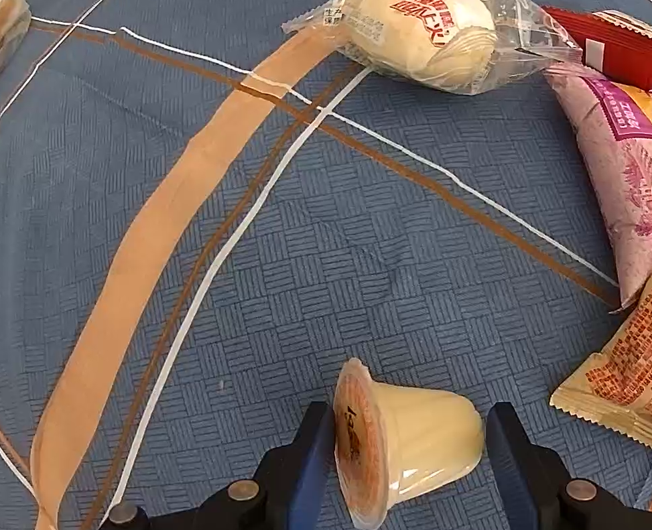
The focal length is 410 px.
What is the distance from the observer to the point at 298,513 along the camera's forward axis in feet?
0.226

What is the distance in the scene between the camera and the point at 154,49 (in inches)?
7.30

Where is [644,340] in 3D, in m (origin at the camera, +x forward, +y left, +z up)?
(0.091, -0.091, -0.020)

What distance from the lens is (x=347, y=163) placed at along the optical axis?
0.149m

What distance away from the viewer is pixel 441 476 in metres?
0.092

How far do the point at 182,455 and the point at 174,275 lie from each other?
0.063 meters

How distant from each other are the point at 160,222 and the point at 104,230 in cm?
2.9

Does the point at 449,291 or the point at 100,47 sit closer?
the point at 449,291

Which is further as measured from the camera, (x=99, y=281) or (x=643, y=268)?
(x=99, y=281)

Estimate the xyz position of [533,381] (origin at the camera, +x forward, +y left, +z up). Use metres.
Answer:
(0.119, -0.067, -0.038)

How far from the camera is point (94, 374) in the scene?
0.137m

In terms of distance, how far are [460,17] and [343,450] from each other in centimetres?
13.1

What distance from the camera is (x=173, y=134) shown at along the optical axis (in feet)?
0.537

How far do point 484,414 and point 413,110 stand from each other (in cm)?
11.7

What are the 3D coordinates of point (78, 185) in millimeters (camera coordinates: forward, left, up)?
(164, 116, 38)

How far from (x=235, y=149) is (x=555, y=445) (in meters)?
0.160

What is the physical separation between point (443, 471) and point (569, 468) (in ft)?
0.182

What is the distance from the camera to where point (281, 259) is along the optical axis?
0.141 meters

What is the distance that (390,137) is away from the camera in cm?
15.1

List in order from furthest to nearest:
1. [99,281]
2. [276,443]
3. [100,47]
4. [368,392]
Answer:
[100,47]
[99,281]
[276,443]
[368,392]

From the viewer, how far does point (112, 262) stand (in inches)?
5.87

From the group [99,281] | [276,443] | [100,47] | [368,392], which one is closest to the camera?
[368,392]

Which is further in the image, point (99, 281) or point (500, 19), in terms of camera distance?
point (99, 281)
